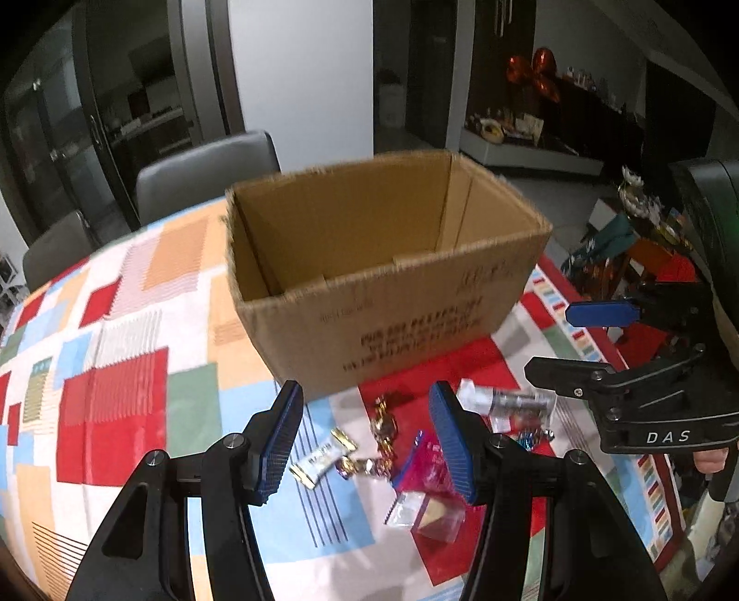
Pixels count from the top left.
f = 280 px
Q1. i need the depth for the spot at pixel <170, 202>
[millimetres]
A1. 513 mm

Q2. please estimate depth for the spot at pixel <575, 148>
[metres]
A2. 2.037 m

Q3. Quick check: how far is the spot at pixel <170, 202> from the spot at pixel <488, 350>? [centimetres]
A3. 70.1 cm

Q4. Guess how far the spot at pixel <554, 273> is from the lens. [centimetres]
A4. 35.7 cm

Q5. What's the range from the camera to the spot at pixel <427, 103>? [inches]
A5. 92.3 in

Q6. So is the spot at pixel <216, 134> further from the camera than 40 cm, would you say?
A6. yes

